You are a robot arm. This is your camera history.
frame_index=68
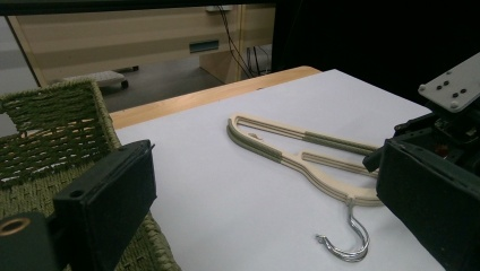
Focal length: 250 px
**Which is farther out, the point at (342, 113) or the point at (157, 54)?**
the point at (157, 54)

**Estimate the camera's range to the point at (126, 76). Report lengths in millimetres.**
1992 mm

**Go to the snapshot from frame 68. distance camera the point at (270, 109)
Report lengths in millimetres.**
503 mm

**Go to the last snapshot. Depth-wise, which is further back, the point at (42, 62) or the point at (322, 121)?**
the point at (42, 62)

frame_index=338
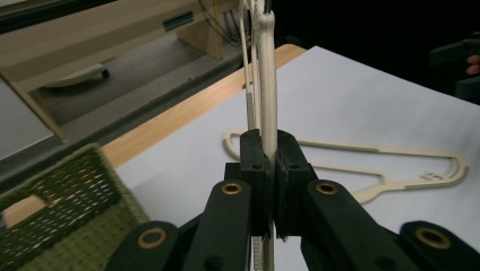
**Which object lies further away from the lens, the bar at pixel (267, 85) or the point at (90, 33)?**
the point at (90, 33)

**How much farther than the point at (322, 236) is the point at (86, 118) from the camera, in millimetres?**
1416 mm

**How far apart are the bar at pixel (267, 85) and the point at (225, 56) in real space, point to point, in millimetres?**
1897 mm

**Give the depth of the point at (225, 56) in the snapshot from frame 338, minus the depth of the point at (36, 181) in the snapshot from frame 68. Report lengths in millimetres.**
1569 mm

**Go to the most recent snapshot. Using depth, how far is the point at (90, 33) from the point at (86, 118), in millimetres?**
517 mm

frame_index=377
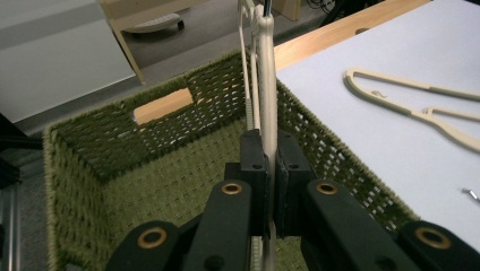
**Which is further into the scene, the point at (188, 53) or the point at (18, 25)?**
the point at (188, 53)

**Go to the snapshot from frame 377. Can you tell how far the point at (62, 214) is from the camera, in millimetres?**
217 mm

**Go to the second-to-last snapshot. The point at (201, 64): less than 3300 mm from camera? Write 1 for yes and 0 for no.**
1

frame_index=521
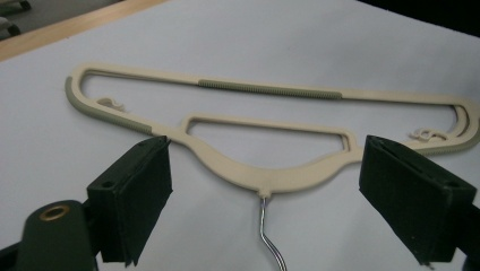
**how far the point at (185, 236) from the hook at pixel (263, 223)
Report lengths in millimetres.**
54 mm

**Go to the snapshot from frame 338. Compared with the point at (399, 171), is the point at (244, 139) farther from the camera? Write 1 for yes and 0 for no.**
0

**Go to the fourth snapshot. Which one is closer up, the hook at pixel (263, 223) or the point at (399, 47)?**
the hook at pixel (263, 223)

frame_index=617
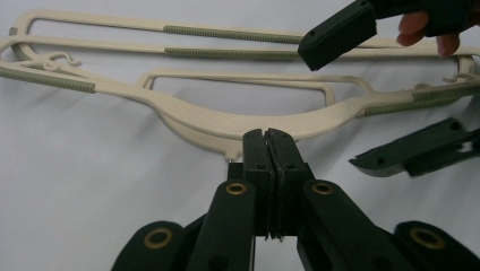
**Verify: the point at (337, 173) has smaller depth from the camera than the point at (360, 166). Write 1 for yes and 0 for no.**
0

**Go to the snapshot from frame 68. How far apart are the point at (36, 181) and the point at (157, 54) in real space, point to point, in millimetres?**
1267 mm

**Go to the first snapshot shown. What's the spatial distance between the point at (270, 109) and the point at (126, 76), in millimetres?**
1839 mm

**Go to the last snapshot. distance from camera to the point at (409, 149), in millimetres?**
100 mm

